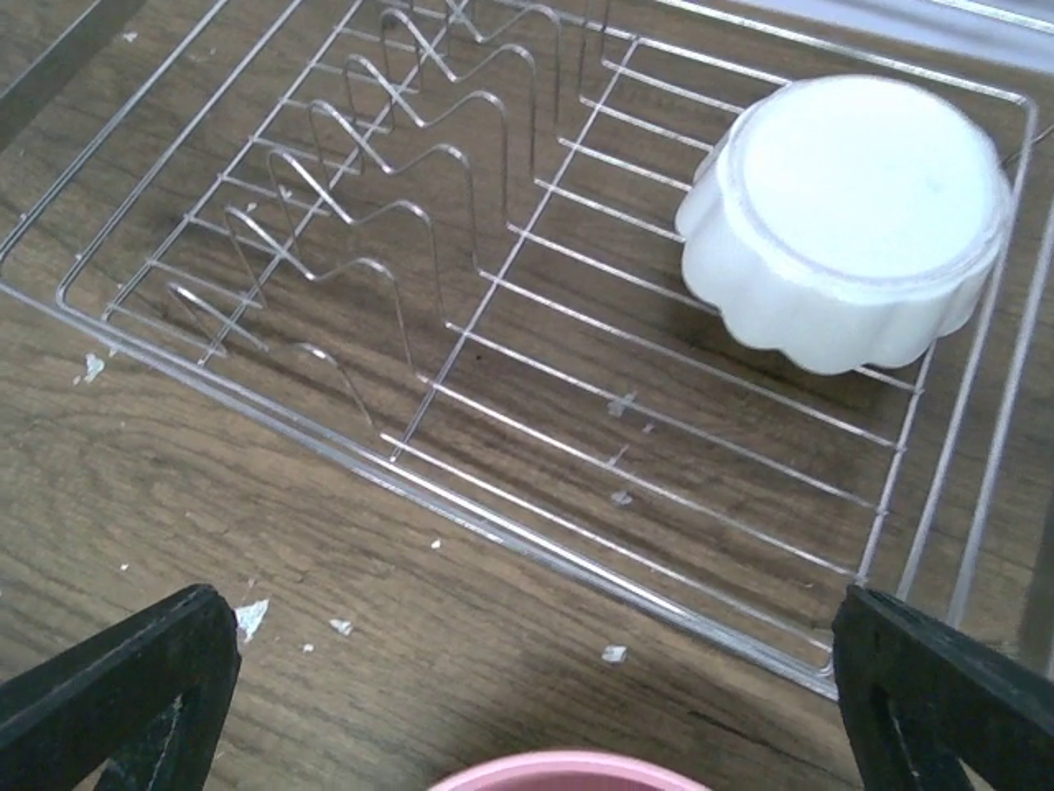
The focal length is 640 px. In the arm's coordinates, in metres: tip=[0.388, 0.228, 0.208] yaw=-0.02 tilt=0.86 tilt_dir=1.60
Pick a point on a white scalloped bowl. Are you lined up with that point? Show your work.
White scalloped bowl: at (844, 223)
Spot straight below the gripper: (559, 664)
Gap right in the picture ≈ 0.120 m
Gap up in the picture ≈ 0.162 m
Picture right, in the arm's axes = (cos(yaw), sin(yaw)) = (cos(-0.02), sin(-0.02)) = (1.000, -0.020)
Picture up, in the arm's axes = (-sin(yaw), cos(yaw)) = (0.020, 1.000)
Move = gap right × picture right + gap up × picture up = 0.120 × (1.000, -0.020) + 0.162 × (0.020, 1.000) = (0.123, 0.160) m
Target = tip + move = (0.388, 0.228) + (0.123, 0.160) = (0.511, 0.388) m
Length of the move = √(0.123² + 0.160²) = 0.202 m
Lined up (within 0.02 m)? 0.202 ≥ 0.02, so no
